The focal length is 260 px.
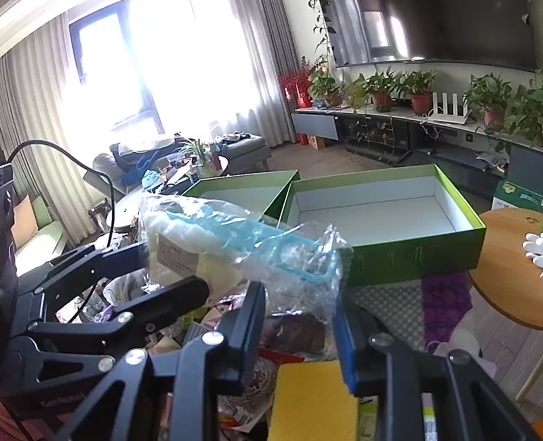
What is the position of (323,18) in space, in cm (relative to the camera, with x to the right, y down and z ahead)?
(39.6, -173.9, 171.8)

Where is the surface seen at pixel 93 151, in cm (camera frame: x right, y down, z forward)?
(-181.8, -69.3, 212.4)

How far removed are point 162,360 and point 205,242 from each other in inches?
2.61

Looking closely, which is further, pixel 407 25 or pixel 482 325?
pixel 407 25

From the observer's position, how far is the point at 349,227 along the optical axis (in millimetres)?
429

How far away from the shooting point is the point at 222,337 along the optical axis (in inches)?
3.08

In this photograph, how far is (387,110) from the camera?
1.56m

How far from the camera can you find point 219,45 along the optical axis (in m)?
2.24

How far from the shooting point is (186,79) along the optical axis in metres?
2.28

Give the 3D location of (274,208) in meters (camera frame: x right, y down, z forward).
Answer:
(0.005, -0.019, 0.425)

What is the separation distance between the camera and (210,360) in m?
0.07

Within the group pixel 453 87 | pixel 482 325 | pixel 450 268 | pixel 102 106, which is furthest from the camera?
pixel 102 106

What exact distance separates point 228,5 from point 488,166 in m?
2.80

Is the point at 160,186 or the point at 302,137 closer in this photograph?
the point at 160,186

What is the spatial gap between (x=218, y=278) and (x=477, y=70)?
5.397 ft

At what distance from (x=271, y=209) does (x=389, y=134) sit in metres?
1.52

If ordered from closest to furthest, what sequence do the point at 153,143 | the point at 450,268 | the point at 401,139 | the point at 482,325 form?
the point at 450,268 → the point at 482,325 → the point at 401,139 → the point at 153,143

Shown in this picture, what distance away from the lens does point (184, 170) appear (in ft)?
3.89

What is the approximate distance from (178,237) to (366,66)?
2122mm

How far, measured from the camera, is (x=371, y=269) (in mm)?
299

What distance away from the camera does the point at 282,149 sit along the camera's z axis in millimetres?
2771

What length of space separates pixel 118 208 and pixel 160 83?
1552 millimetres

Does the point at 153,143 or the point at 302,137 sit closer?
the point at 153,143
